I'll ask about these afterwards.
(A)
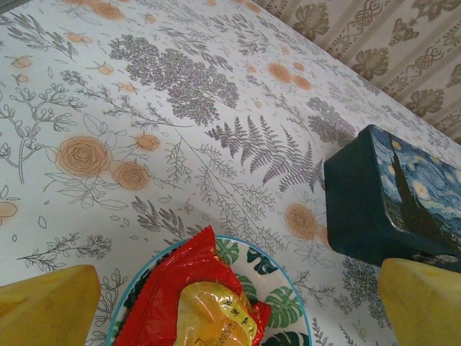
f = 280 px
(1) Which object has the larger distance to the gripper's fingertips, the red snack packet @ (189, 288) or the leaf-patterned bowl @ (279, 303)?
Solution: The leaf-patterned bowl
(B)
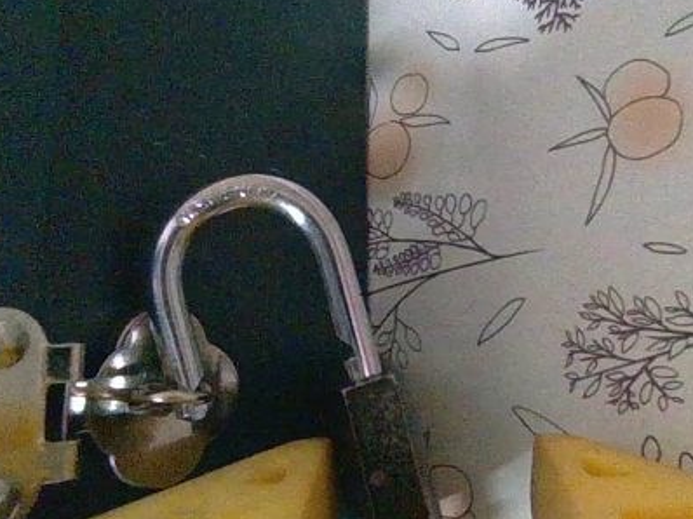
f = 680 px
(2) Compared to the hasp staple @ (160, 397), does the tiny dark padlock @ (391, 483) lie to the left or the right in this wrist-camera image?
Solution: Right
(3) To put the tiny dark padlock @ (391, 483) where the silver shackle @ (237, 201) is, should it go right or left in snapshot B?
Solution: Left
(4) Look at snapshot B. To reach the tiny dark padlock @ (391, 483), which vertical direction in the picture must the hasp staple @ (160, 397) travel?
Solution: Down
